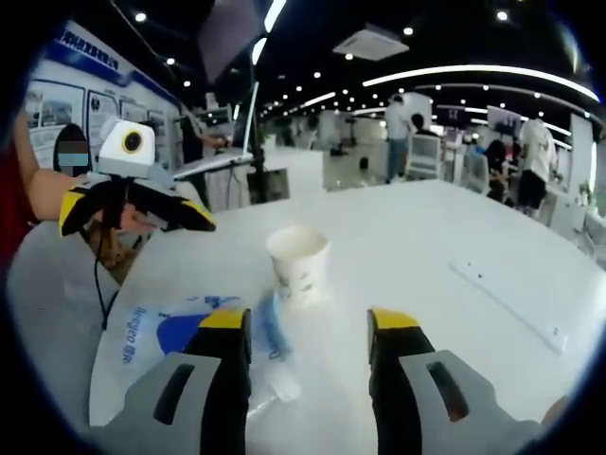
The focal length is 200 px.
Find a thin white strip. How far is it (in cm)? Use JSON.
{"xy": [418, 71], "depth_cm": 300.2}
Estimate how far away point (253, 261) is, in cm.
33.0
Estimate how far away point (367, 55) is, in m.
2.480
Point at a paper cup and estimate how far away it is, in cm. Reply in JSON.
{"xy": [297, 248], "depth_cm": 22.4}
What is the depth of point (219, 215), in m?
0.530
